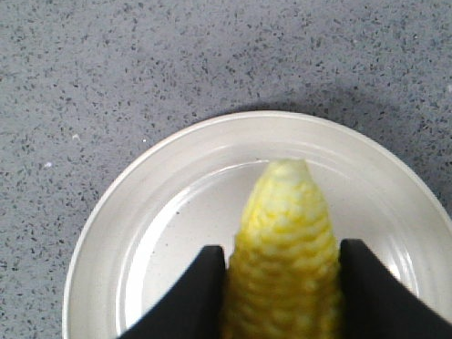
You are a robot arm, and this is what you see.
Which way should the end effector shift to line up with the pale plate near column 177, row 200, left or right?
Left!

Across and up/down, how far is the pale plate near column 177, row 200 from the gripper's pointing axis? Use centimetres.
Go 5.4 centimetres left and 3.6 centimetres down.

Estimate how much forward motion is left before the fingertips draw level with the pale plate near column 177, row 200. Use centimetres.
Around 11.4 centimetres to go.

